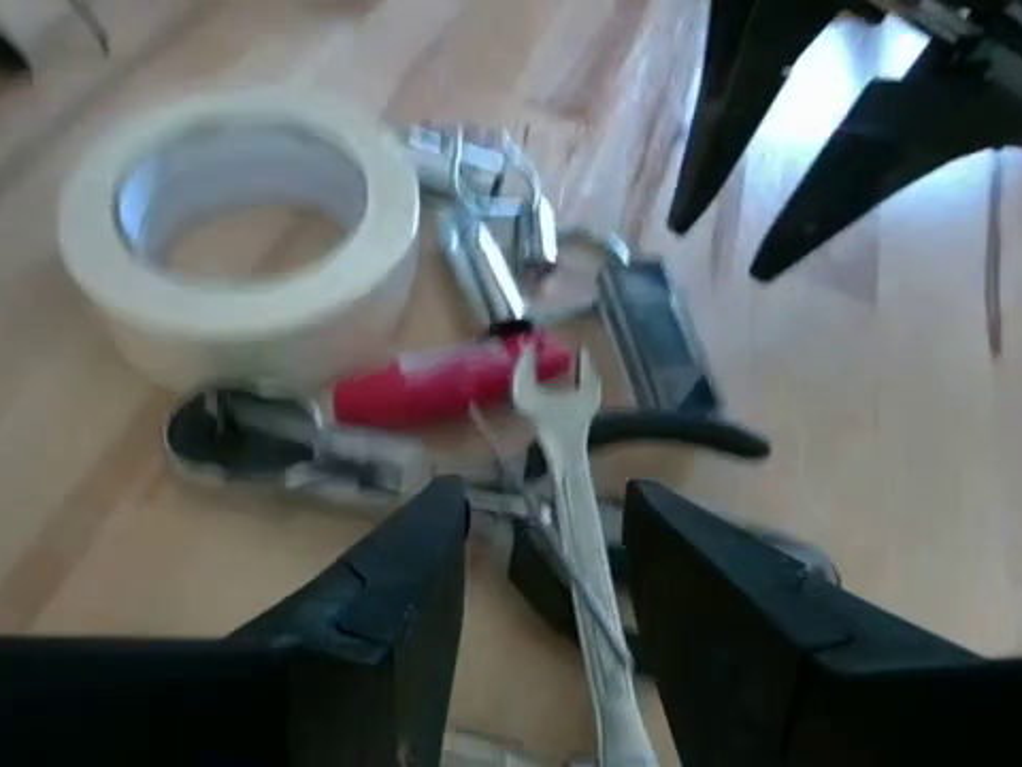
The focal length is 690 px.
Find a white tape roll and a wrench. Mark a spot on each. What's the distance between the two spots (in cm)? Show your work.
White tape roll: at (258, 148), depth ≈ 26.0 cm
Wrench: at (563, 412), depth ≈ 20.0 cm
Difference in the image plane ≈ 14.5 cm
Depth difference = 26.0 - 20.0 = 6.0 cm
Total distance = √(difference in the image plane² + depth difference²) = √(14.5² + 6.0²) = 15.7 cm
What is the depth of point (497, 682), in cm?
19.6
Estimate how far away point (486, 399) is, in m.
0.23
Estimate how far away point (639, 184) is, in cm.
31.3
